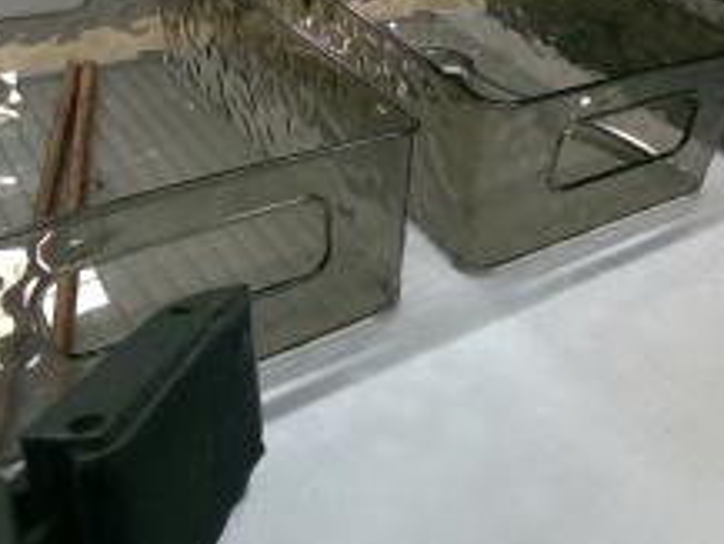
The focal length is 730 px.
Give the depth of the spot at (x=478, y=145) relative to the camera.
25.3 cm
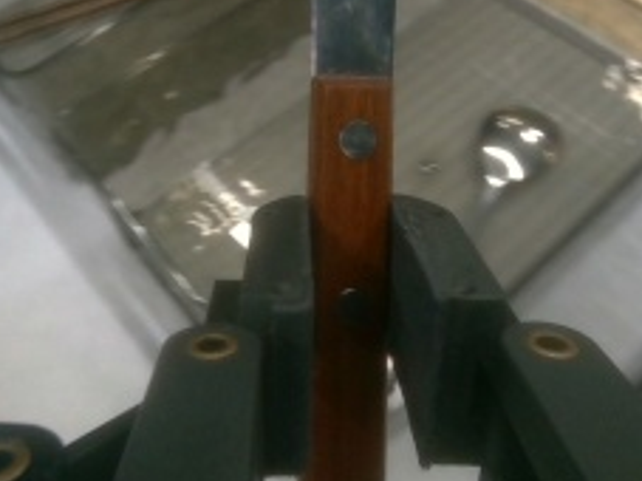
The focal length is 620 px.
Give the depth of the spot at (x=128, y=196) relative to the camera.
28.9 cm
